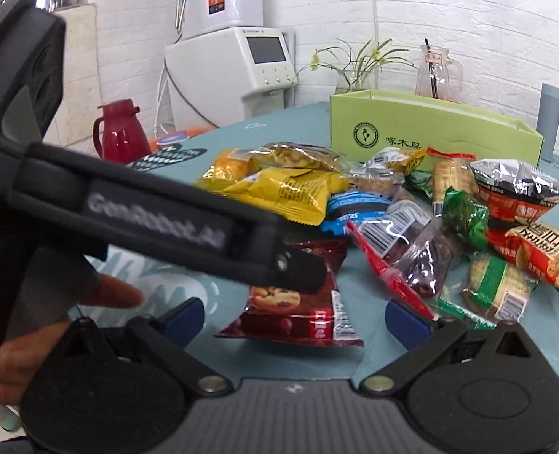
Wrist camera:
Of the white appliance located at (235, 62) and the point at (264, 298), which sits deeper in the scene? the white appliance located at (235, 62)
Of the point at (152, 129) and the red kettle located at (117, 131), which sits deeper in the scene? the point at (152, 129)
Of the point at (349, 341) and the point at (192, 282), which sits deeper in the scene? the point at (192, 282)
Of the point at (428, 39) and the point at (346, 289), which sits deeper in the scene? the point at (428, 39)
Give an estimate of the distance between the red kettle located at (117, 131) and the white appliance located at (235, 62). A rough figure will do. ~40 centimetres
Quick one: depth of the point at (446, 290)? A rough figure will do. ~17 centimetres
Now find how far the point at (264, 298) is from the point at (346, 289). A rough figure will do. ~6 centimetres
